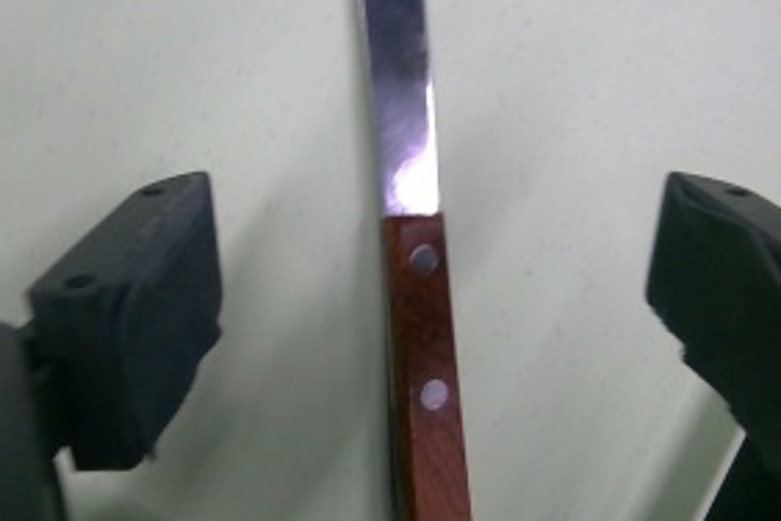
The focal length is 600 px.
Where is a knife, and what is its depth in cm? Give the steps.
Position in the image: (430, 491)
Edge pixels: (383, 238), (443, 232)
Apparent size = √((443 − 383)² + (238 − 232)²) = 60 px
True size ≈ 1.3 cm
Depth = focal length × true size ÷ apparent size = 600 × 1.3 ÷ 60 = 13.0 cm
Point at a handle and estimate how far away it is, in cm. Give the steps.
Position in the image: (425, 367)
Edge pixels: (392, 395), (458, 389)
Apparent size = √((458 − 392)² + (395 − 389)²) = 66 px
True size ≈ 1.4 cm
Depth = focal length × true size ÷ apparent size = 600 × 1.4 ÷ 66 = 12.7 cm
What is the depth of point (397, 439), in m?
0.13
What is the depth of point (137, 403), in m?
0.07
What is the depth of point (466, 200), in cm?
13.8
